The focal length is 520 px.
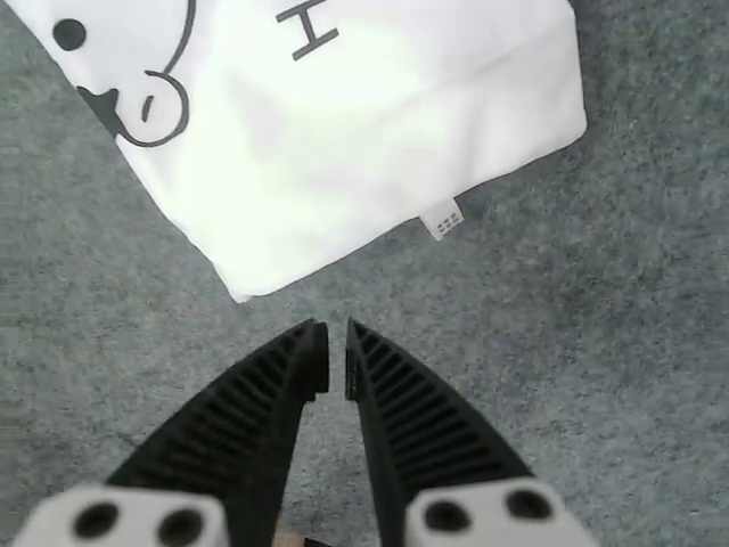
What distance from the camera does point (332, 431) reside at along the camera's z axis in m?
0.259

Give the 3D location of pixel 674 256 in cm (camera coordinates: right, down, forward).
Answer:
(13.4, -0.5, 21.9)

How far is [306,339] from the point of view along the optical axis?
0.412 ft

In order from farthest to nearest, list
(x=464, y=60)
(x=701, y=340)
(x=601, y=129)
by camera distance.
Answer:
1. (x=701, y=340)
2. (x=601, y=129)
3. (x=464, y=60)

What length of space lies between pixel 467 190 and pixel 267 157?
0.269 ft

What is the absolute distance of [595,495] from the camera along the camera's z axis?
269mm

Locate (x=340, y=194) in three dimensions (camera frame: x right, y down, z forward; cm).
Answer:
(-0.7, -2.8, 19.4)

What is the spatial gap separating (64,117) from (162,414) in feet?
0.471

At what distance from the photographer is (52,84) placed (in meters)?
0.203

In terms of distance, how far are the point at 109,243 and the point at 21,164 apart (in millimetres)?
47

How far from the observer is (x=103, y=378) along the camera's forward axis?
252 mm

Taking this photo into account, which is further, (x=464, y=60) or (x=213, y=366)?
(x=213, y=366)

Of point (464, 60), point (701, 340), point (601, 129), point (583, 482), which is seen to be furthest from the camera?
point (583, 482)

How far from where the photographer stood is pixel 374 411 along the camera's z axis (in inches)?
4.00

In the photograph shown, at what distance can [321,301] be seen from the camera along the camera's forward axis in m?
0.233

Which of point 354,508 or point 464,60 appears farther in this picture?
point 354,508

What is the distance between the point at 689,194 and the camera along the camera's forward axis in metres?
0.210

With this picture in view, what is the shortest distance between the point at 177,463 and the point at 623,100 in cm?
19.9

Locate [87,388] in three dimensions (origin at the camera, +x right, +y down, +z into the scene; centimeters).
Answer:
(-13.3, 5.9, 25.5)

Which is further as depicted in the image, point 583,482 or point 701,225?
point 583,482

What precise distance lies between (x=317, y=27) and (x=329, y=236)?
73 mm

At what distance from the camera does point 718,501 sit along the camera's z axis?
267 millimetres

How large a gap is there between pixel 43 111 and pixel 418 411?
0.644 feet
